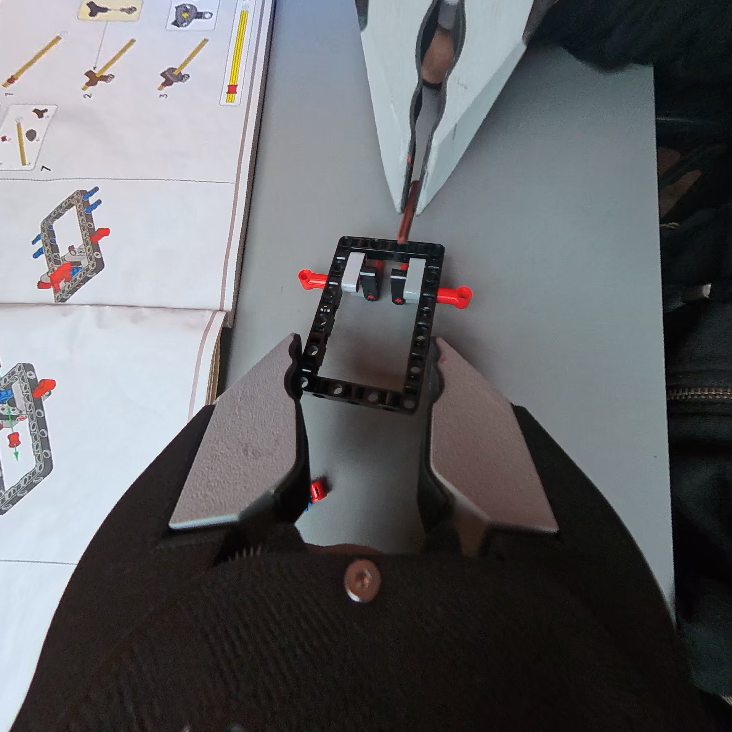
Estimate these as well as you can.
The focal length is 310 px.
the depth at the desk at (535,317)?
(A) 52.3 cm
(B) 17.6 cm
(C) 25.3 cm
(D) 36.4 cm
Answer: (B)
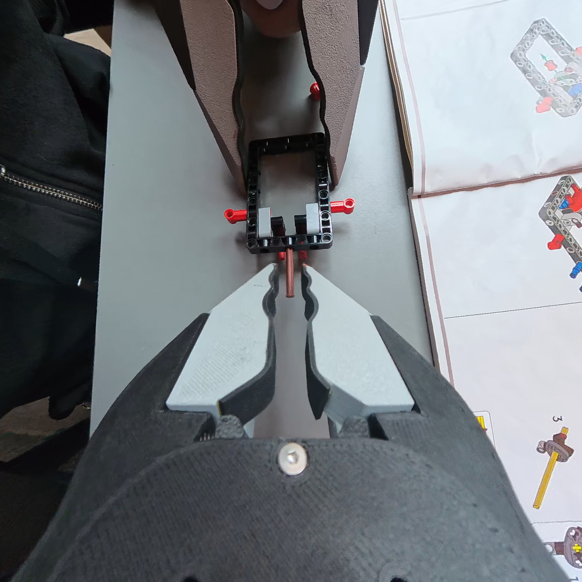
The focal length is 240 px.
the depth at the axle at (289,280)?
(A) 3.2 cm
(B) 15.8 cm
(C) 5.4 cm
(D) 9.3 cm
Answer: (B)
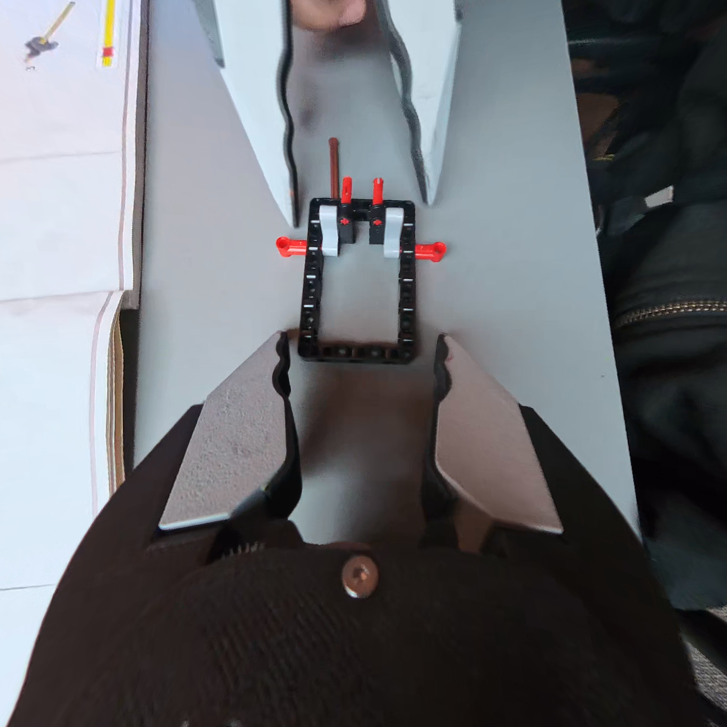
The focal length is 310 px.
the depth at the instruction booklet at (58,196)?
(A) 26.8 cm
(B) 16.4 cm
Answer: (B)
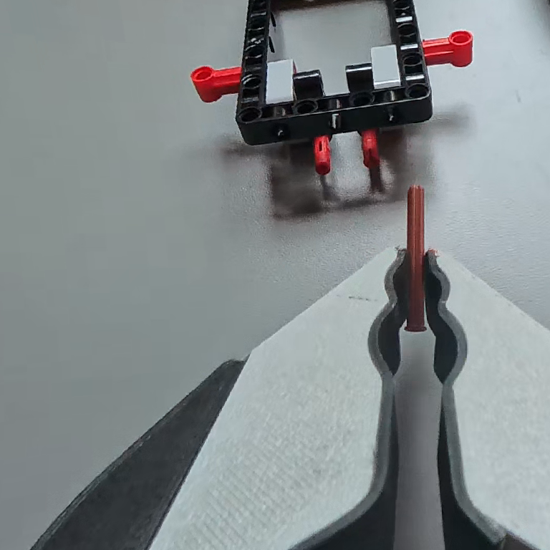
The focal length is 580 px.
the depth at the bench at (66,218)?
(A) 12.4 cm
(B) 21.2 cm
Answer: (B)
